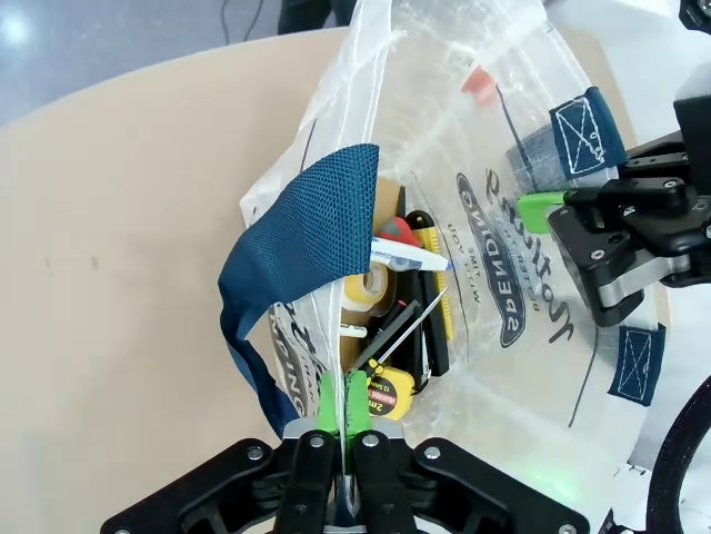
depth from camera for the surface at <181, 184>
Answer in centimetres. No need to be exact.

38 cm.

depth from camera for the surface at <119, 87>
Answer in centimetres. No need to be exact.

35 cm.

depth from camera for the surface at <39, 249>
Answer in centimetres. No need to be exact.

33 cm.

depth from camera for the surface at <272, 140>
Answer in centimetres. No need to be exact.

40 cm.

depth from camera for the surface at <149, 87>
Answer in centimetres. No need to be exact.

36 cm.

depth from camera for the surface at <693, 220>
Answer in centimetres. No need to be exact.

12 cm.

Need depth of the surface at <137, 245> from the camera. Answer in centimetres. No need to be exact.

36 cm.

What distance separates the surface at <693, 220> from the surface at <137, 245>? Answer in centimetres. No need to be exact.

44 cm.

